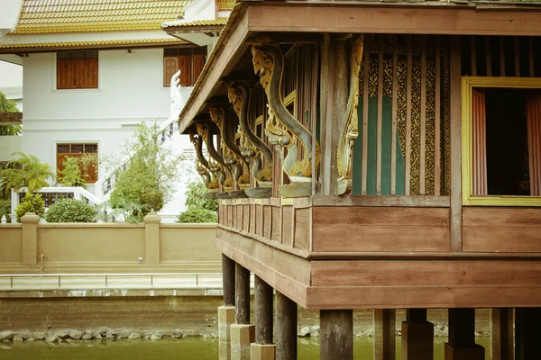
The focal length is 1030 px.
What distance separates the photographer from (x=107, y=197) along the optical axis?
31234 millimetres

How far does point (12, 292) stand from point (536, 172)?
16.9 m

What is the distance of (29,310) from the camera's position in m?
23.8

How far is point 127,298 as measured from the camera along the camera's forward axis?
942 inches

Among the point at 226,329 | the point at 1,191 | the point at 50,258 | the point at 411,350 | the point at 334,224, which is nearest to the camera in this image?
the point at 334,224

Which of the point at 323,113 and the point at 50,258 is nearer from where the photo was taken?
the point at 323,113

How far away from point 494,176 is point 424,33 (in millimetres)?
2651

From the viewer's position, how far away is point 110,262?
27.4 meters

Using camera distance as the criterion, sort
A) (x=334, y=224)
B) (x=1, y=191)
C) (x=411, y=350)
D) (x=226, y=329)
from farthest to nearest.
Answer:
(x=1, y=191) → (x=226, y=329) → (x=411, y=350) → (x=334, y=224)

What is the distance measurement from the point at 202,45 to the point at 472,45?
2597cm

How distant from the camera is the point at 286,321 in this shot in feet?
35.4

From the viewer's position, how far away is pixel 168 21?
1387 inches

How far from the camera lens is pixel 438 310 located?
2422cm

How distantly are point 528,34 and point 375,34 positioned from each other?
127cm

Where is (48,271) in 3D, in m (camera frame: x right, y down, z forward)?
(-5.84, 2.40, 27.16)

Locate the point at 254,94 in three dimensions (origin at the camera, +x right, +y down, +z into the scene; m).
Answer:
(-0.20, -1.08, 13.12)

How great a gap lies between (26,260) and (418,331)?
15000 mm

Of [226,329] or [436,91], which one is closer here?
[436,91]

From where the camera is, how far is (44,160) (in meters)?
35.2

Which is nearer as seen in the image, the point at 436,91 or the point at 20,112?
the point at 436,91

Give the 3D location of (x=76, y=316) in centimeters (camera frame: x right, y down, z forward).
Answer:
(-451, 317, 2397)

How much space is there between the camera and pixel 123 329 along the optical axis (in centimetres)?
2408

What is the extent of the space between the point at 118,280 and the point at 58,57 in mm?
12398
